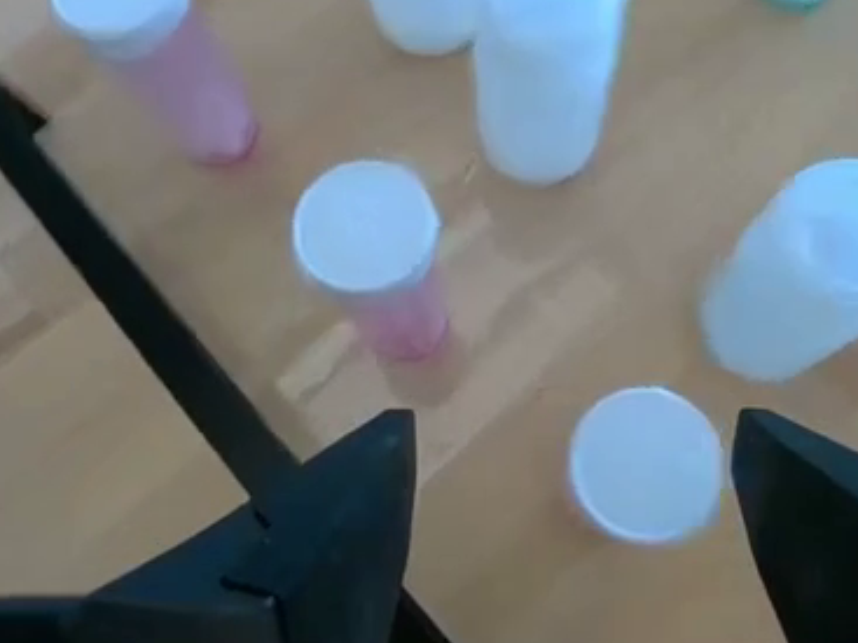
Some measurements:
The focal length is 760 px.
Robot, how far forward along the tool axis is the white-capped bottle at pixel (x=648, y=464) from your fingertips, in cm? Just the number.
1.7
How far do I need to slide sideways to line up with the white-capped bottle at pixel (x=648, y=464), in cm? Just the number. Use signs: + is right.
1.5
